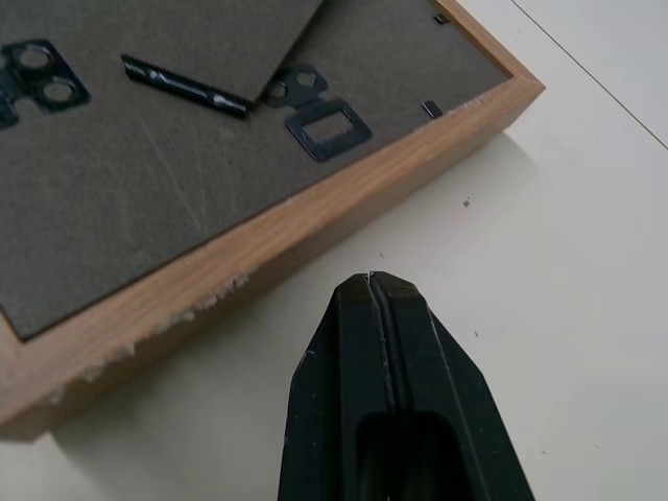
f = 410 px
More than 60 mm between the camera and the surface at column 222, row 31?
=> Yes
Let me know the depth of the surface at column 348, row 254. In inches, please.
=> Approx. 5.2 in
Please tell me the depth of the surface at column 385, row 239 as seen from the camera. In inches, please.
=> Approx. 5.5 in
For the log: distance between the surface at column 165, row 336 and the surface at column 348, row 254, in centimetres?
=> Approx. 6.4 cm
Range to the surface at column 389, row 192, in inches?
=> Approx. 4.8 in
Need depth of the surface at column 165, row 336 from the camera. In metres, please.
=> Approx. 0.087 m
